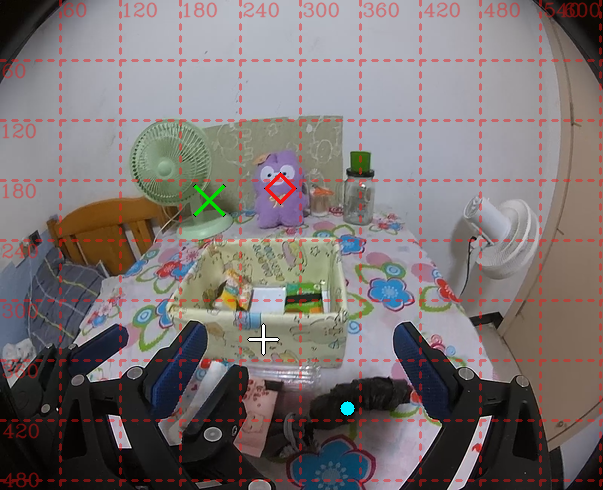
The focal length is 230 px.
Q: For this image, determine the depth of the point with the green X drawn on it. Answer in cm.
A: 69.7 cm
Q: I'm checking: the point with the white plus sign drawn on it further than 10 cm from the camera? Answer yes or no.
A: Yes
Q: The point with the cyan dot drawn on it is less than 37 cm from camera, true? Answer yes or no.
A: Yes
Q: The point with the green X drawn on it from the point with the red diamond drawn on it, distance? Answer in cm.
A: 27.8 cm
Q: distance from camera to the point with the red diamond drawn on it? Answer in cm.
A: 56.0 cm
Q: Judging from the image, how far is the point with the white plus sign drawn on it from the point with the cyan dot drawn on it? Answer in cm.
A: 10.9 cm
